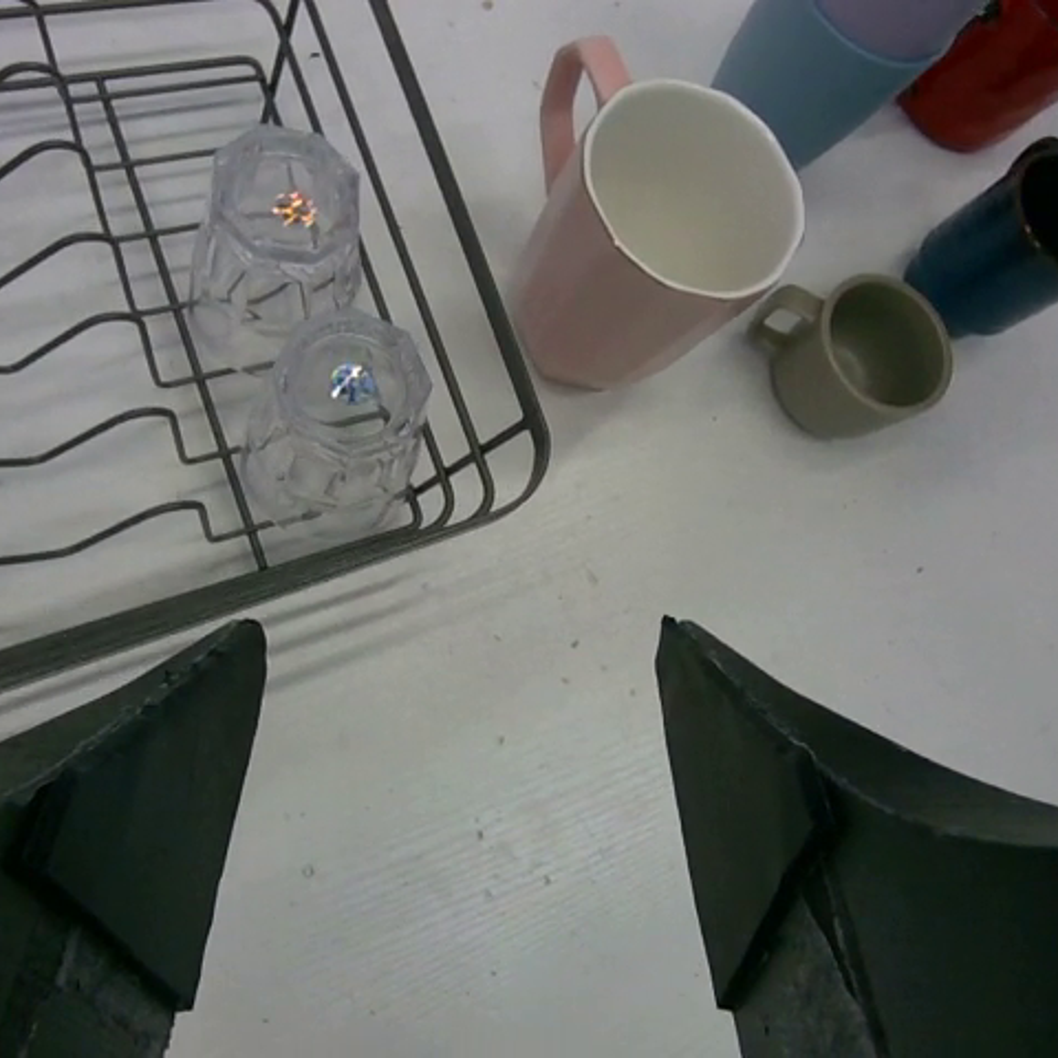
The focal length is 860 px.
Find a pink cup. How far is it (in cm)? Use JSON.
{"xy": [671, 221], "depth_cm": 33.1}
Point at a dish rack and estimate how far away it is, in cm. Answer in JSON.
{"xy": [14, 505], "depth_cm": 31.1}
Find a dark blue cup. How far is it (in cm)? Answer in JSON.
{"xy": [1032, 241], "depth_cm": 37.4}
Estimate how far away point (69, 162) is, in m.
0.344
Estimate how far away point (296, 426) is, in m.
0.250
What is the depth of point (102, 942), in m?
0.089
